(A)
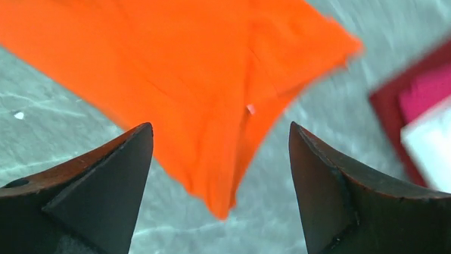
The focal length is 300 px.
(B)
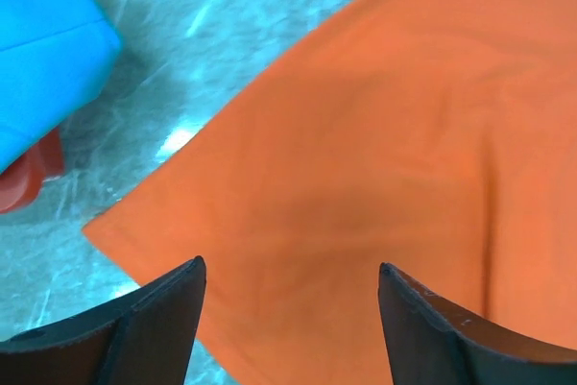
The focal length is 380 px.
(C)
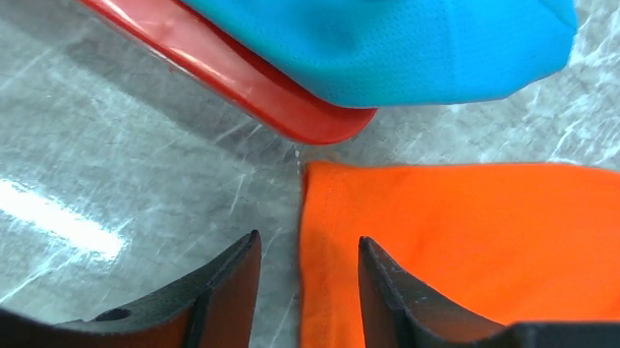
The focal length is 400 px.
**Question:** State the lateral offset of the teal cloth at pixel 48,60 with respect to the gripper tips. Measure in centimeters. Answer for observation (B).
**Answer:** left: 9.9 centimetres

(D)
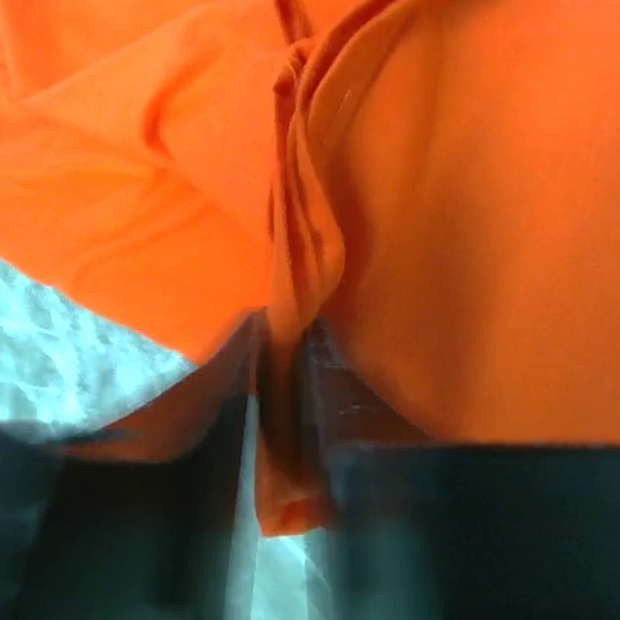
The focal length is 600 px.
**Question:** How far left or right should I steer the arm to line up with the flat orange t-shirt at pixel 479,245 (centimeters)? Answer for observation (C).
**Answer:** right: 9.6 centimetres

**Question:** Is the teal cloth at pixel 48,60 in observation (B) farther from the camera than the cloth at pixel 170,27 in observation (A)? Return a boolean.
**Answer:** false

